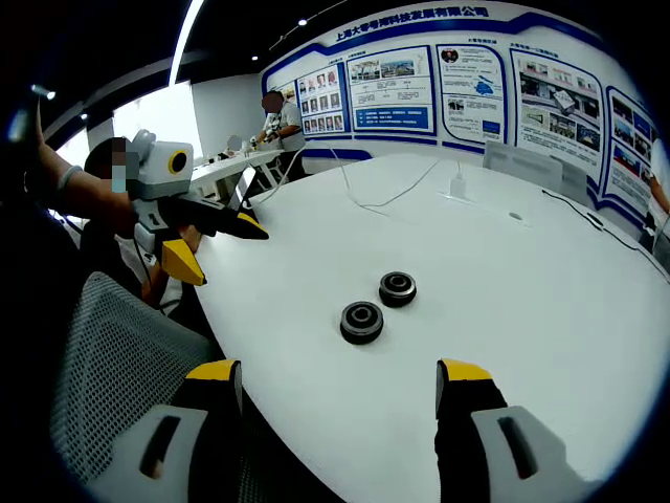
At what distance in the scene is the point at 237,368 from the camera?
10.2cm

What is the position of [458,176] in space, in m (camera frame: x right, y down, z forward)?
(0.302, -0.210, 0.478)

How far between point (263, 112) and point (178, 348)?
15.830 ft

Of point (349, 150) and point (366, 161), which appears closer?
point (366, 161)

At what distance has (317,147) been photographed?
10.501 feet

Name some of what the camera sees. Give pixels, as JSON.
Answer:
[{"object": "mesh chair", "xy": [115, 356]}]

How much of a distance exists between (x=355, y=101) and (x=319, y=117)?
0.750m

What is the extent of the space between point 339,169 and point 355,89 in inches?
87.77

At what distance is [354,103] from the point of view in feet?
7.628

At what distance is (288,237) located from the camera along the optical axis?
0.406m

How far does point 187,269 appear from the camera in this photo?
135 mm

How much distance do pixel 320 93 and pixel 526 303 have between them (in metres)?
3.461

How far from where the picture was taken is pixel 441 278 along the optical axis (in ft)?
0.894

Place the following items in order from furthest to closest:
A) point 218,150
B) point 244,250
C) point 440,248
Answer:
point 218,150
point 244,250
point 440,248

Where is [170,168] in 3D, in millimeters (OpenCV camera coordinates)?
(-179, -97, 170)

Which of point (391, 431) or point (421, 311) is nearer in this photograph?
point (391, 431)

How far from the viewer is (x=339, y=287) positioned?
27.9 cm

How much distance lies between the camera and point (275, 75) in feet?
9.636
